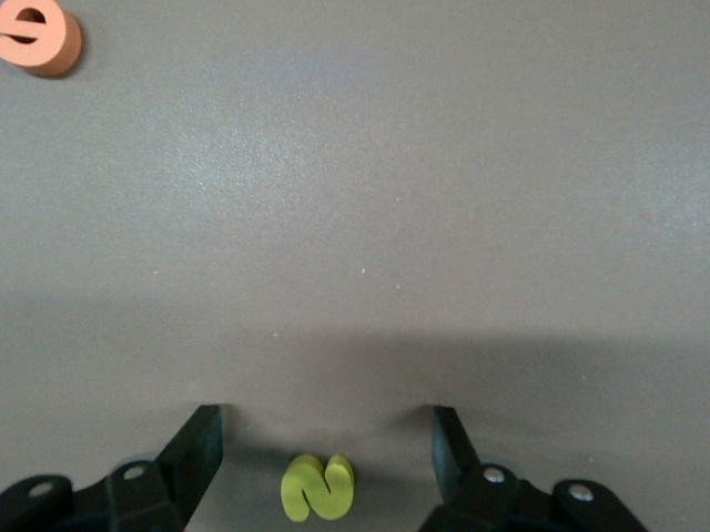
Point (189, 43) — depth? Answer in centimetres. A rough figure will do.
15
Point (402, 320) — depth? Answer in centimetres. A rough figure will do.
15
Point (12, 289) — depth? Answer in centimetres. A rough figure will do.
16
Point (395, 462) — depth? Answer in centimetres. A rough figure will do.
15
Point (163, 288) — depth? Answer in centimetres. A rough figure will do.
15
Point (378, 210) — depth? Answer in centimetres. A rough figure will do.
15
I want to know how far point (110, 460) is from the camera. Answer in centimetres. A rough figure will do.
16
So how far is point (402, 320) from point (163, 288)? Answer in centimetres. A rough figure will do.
9
